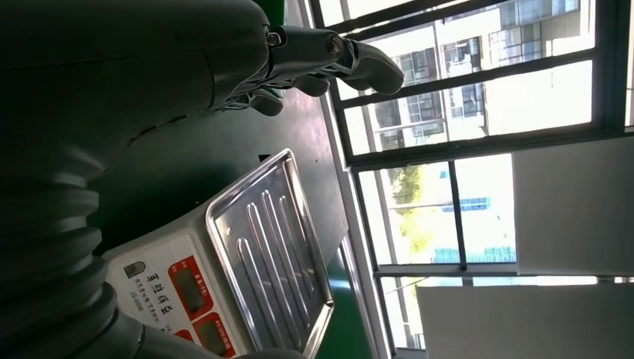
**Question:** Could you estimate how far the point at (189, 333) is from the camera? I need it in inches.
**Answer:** 13.7in

